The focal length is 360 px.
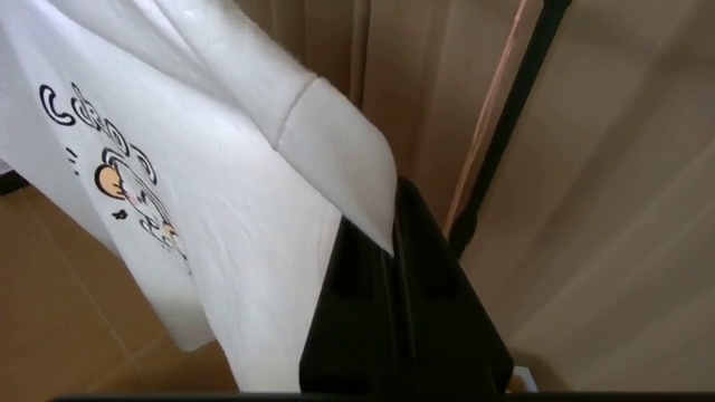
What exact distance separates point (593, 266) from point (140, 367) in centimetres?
131.5

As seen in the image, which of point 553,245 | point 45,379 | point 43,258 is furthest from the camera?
point 43,258

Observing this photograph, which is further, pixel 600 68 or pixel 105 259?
pixel 105 259

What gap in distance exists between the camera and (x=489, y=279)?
1.091m

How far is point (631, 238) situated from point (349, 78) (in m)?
0.735

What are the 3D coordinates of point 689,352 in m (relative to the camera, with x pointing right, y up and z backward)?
(0.700, -0.318, -0.754)

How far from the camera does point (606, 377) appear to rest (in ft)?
3.140

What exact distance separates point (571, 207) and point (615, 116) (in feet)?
0.739

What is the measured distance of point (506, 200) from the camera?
33.85 inches

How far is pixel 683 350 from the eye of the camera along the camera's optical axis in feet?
2.493

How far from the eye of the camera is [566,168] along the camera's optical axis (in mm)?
732

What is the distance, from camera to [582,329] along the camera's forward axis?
0.929 m

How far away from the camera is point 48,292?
1289 mm

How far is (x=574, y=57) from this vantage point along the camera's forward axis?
1.933 ft

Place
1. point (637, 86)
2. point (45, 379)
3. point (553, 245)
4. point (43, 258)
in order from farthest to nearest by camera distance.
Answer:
point (43, 258), point (45, 379), point (553, 245), point (637, 86)

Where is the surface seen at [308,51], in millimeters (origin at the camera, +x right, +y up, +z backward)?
(-135, 419, -1009)

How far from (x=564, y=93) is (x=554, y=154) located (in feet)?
0.452

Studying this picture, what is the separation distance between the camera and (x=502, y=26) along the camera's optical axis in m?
0.653

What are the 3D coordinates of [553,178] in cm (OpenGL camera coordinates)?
(41.7, 5.0, -76.3)

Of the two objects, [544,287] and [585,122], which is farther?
[544,287]

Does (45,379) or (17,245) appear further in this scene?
(17,245)

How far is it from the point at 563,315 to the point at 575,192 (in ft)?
1.256

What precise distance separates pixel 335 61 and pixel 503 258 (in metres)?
0.709
